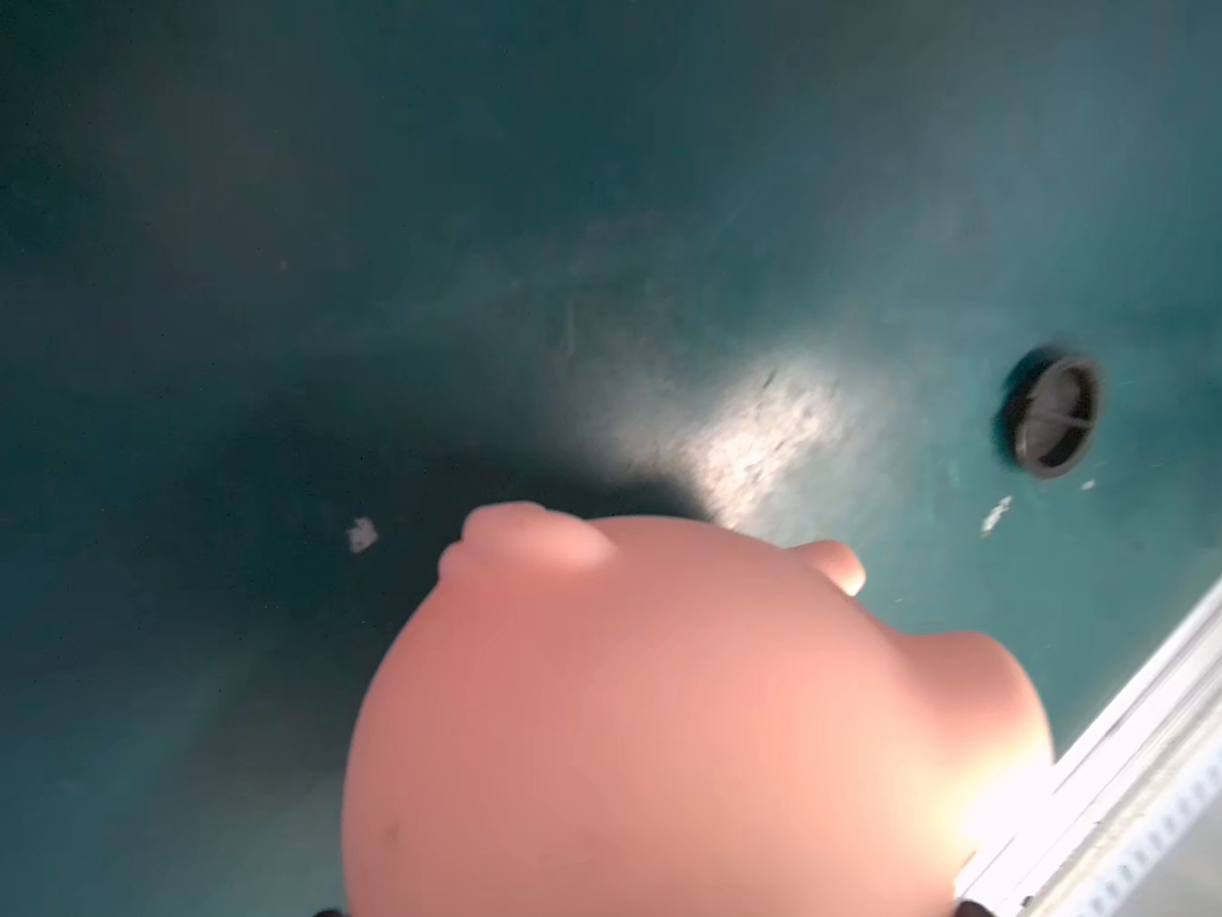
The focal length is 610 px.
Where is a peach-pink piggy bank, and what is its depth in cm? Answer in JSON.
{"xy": [676, 781], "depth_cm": 7.8}
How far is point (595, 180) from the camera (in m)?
0.123
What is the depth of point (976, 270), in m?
0.165
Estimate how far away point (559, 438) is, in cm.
13.7
